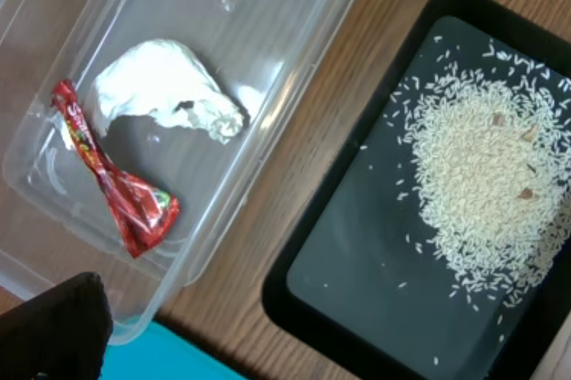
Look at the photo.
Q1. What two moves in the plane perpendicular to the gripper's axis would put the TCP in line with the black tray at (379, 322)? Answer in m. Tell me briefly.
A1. Shift 0.027 metres to the right and 0.226 metres down.

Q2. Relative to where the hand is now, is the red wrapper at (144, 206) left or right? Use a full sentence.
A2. To bring the tool in line with the red wrapper at (144, 206), nudge it left.

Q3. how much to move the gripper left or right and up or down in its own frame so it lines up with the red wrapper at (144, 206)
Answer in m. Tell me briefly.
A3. It's 0.152 metres to the left and 0.144 metres down.

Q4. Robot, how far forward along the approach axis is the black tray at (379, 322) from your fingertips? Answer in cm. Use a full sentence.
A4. The black tray at (379, 322) lies ahead of the gripper tips, along the gripper axis, by 20.7 centimetres.

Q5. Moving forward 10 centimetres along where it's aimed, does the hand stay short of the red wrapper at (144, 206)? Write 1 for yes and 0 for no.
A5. 1

